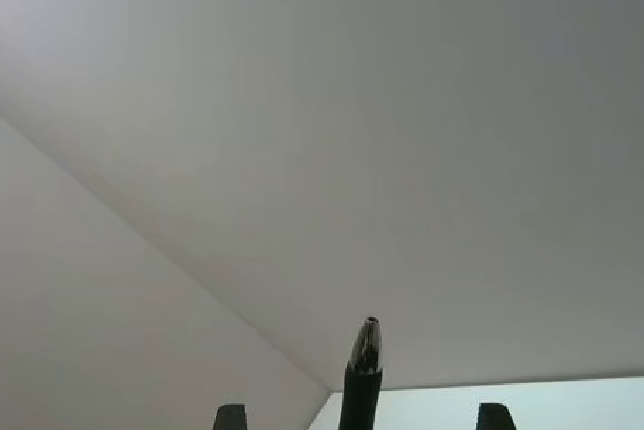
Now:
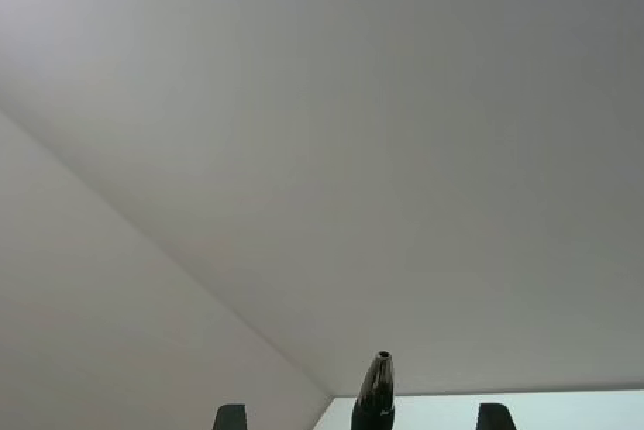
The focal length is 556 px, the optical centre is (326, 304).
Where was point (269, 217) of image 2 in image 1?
[265, 214]
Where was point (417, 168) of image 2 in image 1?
[411, 162]
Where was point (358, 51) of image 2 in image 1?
[352, 47]
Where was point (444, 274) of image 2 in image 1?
[439, 267]
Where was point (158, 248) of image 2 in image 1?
[154, 247]
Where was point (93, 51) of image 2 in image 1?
[88, 50]
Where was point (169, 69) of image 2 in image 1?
[164, 68]
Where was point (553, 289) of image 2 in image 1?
[546, 280]
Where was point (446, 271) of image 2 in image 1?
[441, 264]
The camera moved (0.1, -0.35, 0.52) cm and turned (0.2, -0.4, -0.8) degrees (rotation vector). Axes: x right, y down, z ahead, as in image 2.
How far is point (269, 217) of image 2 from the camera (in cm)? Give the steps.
Same point in image 1: (265, 214)
Lens distortion: small
Corrected for the turn = (265, 214) rotated by (-0.2, 0.4, 0.8) degrees = (270, 215)
Disparity in y = 215 - 217 = -2 px, too small to triangulate
Estimated depth ~ 60.9 cm
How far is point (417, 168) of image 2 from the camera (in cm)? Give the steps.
Same point in image 1: (411, 162)
Lens distortion: small
Corrected for the turn = (411, 162) rotated by (-0.2, 0.4, 0.8) degrees = (417, 165)
Disparity in y = 165 - 168 = -3 px, too small to triangulate
Estimated depth ~ 40.9 cm
